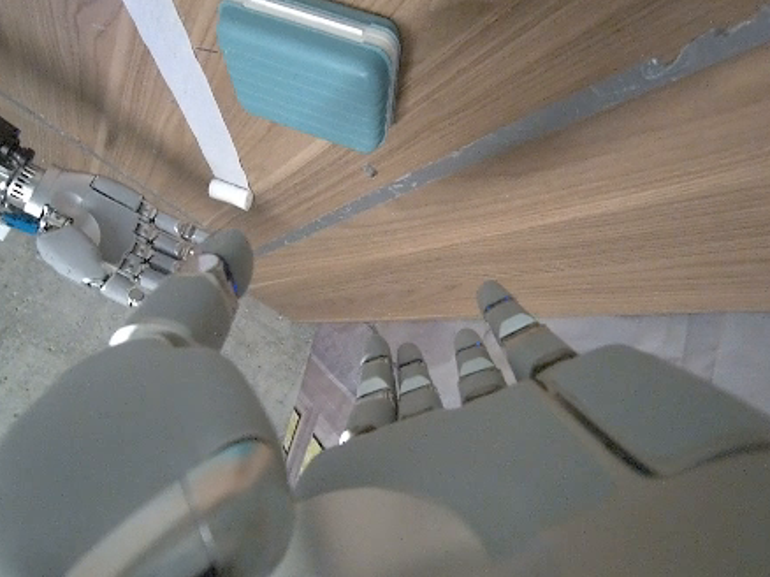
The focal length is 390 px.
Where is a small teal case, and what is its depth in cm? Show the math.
Location: (310, 50)
Edges: (219, 38), (394, 91)
Apparent span = √((394 − 219)² + (91 − 38)²) = 183 px
Actual span ≈ 11.7 cm
Depth = focal length × actual span / apparent span = 390 × 11.7 / 183 = 24.9 cm
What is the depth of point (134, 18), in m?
0.326
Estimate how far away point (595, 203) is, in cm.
31.8
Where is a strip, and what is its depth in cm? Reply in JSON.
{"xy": [549, 122], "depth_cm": 27.1}
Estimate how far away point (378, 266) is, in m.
0.563
